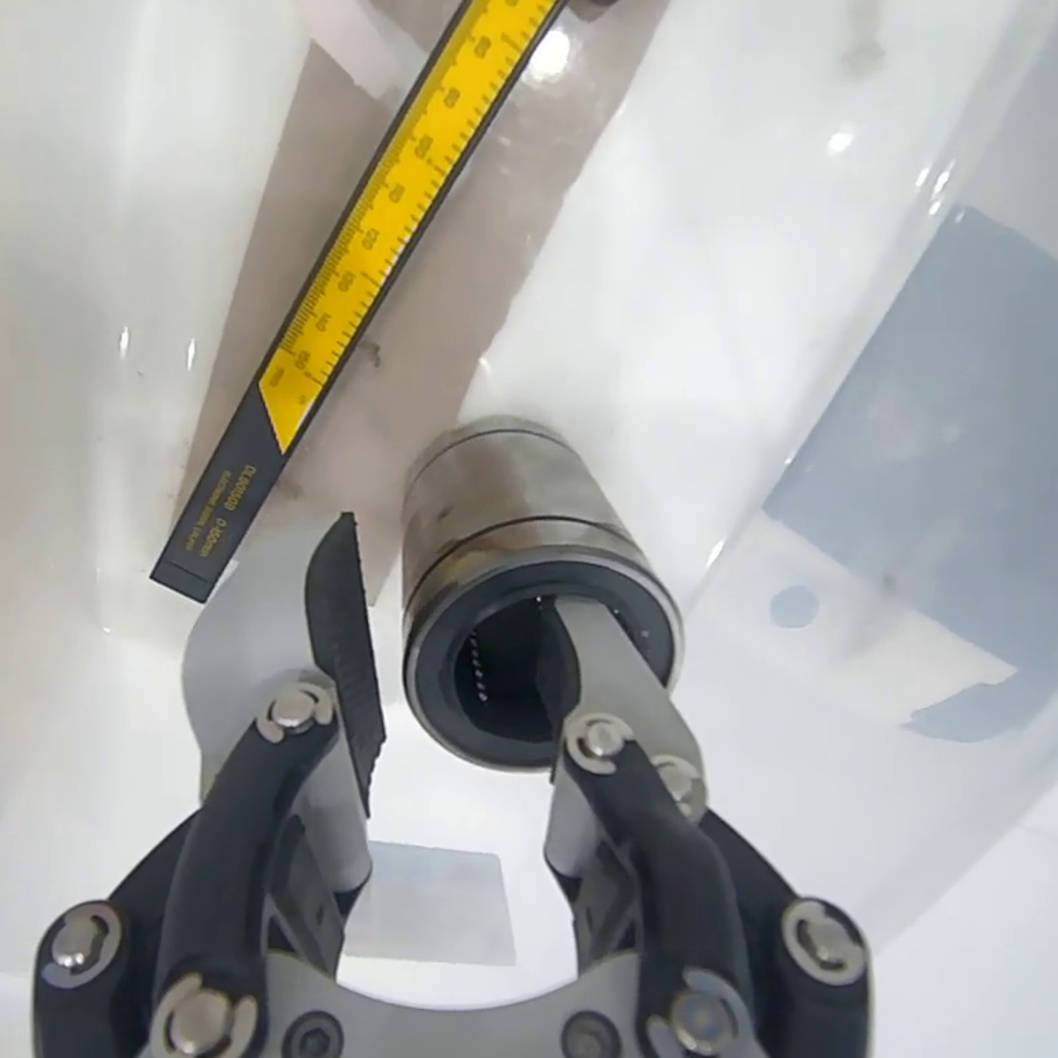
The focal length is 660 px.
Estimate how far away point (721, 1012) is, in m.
0.060
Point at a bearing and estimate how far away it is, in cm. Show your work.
Location: (522, 512)
Opposite edges: (401, 663), (619, 518)
Apparent size = sqrt((619 - 401)^2 + (663 - 518)^2) = 262 px
Actual size: about 5.0 cm
Distance = focal length * actual size / apparent size = 660 * 5.0 / 262 = 12.6 cm
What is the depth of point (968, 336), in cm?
13.9
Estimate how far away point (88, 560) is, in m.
0.176
